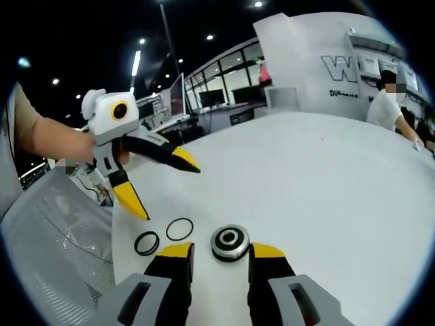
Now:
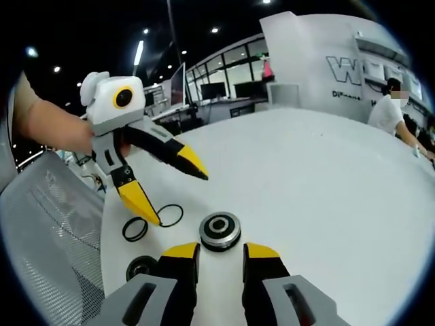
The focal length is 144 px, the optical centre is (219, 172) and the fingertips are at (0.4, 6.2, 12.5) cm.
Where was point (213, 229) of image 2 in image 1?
[223, 241]
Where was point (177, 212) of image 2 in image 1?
[187, 226]
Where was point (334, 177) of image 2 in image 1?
[335, 181]
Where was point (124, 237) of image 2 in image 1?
[136, 251]
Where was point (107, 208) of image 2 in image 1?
[115, 221]
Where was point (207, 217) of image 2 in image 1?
[217, 230]
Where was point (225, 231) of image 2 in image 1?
[235, 243]
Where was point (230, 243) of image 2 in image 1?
[240, 253]
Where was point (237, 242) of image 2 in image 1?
[246, 252]
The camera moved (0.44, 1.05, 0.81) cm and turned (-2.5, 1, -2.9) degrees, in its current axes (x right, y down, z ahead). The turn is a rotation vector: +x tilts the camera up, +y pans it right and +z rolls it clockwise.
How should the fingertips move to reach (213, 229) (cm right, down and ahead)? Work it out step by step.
Match in image 1: (223, 241)
Lens distortion: small
Without the rotation = (223, 241) rotated by (2.5, -1, 2.9) degrees = (217, 233)
Parallax in x = 217 − 213 = 4 px, too small to triangulate
Estimated depth ≈ 13.4 cm
Right of the camera ≈ -0.6 cm
Down from the camera ≈ 5.6 cm
From the fingertips = (right, down, depth) − fingertips = (-0.6, 5.6, 13.4) − (0.4, 6.2, 12.5) = (-1.0, -0.6, 0.9) cm
Is that point where the fingertips would close? maybe
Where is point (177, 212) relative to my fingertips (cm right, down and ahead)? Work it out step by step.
Match in image 1: (187, 226)
Lens distortion: small
Without the rotation = (187, 226) rotated by (2.5, -1, 2.9) degrees = (182, 217)
Parallax in x = 182 − 177 = 5 px, too small to triangulate
Estimated depth ≈ 19.0 cm
Right of the camera ≈ -5.8 cm
Down from the camera ≈ 5.6 cm
From the fingertips = (right, down, depth) − fingertips = (-5.8, 5.6, 19.0) − (0.4, 6.2, 12.5) = (-6.2, -0.6, 6.5) cm
Is that point where the fingertips would close? no
